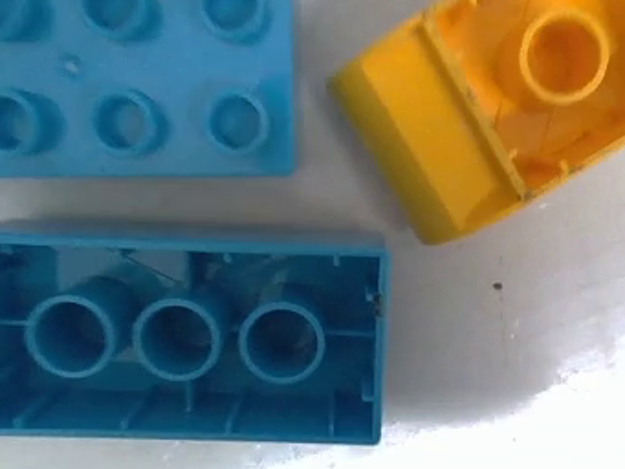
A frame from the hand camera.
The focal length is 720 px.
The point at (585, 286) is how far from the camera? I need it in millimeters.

~130 millimeters

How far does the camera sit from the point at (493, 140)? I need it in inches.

~4.1 inches

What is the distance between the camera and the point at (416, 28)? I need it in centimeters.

~10.5 centimeters

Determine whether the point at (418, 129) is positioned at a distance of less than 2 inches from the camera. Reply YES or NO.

NO

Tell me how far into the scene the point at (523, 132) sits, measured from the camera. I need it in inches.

~4.3 inches

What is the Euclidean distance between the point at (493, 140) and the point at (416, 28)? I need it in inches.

~0.8 inches

